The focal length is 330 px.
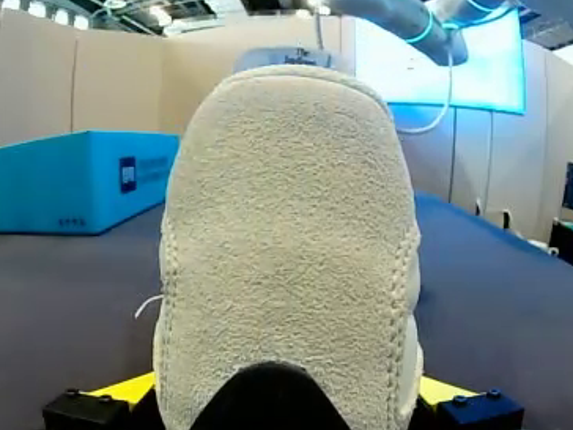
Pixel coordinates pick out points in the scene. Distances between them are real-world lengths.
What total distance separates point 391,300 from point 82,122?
2628mm

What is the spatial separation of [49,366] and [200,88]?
262.9cm

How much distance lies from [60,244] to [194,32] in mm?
2609

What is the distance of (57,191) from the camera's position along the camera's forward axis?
38.3 centimetres

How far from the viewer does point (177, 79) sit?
248.5 centimetres

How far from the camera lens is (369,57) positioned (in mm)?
1900

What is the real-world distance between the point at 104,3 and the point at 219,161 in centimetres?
574.9

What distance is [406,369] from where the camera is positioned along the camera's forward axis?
76 mm

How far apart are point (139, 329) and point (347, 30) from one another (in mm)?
2447

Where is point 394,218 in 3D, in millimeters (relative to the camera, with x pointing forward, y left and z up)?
(83, -28, 0)

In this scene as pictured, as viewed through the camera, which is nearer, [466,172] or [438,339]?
[438,339]

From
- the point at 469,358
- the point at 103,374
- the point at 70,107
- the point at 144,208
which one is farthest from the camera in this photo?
the point at 70,107

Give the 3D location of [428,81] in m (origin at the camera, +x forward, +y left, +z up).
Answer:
(1.694, -0.814, 0.790)

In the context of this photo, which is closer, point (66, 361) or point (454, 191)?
point (66, 361)

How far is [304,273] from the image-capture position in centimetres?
7.7

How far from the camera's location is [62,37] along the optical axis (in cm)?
171.5

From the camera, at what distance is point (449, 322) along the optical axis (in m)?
0.21

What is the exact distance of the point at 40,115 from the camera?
172.4 centimetres

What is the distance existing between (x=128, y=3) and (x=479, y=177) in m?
5.37

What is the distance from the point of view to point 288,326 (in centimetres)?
7.3

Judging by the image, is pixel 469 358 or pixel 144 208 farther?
pixel 144 208

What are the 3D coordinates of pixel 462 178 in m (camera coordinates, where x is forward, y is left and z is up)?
(2.051, -1.196, 0.272)

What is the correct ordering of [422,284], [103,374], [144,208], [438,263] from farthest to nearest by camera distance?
[144,208]
[438,263]
[422,284]
[103,374]
